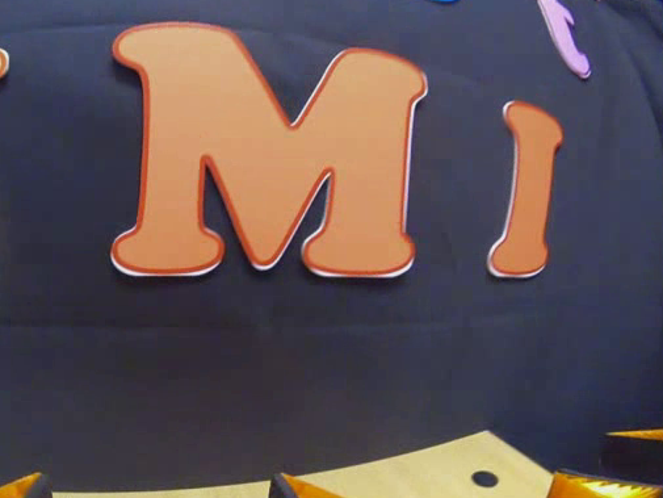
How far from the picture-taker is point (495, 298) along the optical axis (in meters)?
0.673

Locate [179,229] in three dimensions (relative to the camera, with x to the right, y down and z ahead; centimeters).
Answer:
(-15.7, -2.5, 41.7)

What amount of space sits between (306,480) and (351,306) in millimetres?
326

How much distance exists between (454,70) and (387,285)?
0.386 metres

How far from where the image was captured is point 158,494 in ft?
1.581

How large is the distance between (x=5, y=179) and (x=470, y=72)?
66.5 centimetres

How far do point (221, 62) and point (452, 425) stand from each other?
745 mm

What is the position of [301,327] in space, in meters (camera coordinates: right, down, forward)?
(-0.036, 0.110, 0.518)

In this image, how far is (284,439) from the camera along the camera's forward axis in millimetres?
551

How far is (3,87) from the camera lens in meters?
0.325

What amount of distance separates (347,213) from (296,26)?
0.894 feet

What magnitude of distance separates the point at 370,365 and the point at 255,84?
0.440 m

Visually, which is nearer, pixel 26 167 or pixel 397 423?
pixel 26 167

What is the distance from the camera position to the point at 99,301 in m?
0.402

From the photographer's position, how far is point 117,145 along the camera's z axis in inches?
15.22

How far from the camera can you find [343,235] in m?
0.504

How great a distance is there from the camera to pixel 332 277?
52.1 cm

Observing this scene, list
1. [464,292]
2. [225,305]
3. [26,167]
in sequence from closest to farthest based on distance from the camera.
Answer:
[26,167] < [225,305] < [464,292]

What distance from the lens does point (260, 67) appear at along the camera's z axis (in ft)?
1.461

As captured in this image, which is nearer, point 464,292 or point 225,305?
point 225,305

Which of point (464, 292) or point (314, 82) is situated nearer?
point (314, 82)

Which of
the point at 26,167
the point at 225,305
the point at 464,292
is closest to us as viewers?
the point at 26,167

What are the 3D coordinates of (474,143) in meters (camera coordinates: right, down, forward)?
(0.231, -0.179, 0.601)
